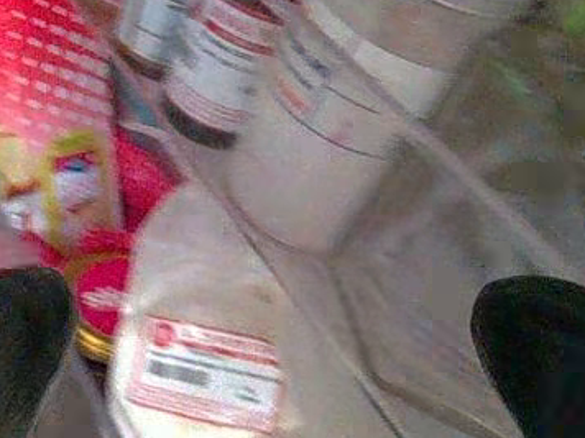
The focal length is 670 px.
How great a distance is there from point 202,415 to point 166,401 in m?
0.016

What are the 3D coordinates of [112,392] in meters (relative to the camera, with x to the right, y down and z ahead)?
(-0.078, 0.076, 0.278)

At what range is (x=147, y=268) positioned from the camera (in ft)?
0.952

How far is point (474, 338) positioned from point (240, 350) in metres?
0.174

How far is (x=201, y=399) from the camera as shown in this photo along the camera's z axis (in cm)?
26.5

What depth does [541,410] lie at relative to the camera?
88 millimetres

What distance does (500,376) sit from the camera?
98 millimetres

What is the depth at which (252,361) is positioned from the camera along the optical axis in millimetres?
269

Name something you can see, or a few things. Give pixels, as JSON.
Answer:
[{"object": "door shelf", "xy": [352, 274]}]

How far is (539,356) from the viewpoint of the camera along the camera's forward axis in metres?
0.091

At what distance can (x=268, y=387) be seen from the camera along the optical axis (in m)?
0.266

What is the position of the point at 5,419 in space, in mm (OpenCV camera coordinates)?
(-35, 24, 76)

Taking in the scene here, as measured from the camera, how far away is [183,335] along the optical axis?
274 millimetres

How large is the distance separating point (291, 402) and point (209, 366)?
0.120 feet
